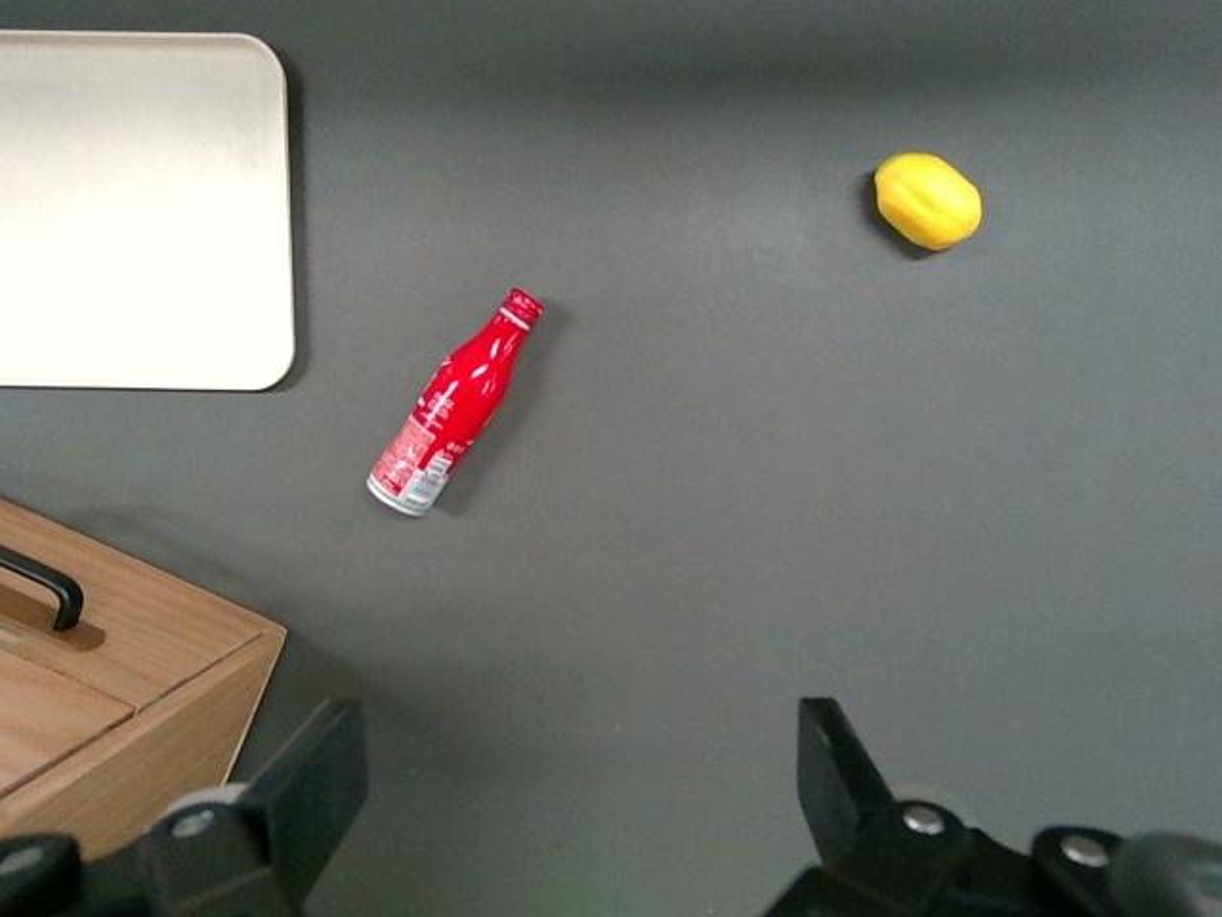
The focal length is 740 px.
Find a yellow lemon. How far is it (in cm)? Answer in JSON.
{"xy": [930, 201], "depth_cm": 51.8}
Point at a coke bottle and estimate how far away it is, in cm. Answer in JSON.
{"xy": [451, 405], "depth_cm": 53.3}
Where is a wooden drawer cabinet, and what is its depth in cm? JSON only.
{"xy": [105, 688], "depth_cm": 44.6}
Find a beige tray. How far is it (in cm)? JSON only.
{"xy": [134, 211], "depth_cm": 57.8}
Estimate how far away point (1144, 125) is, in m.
0.554
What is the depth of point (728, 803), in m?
0.617
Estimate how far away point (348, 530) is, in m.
0.601
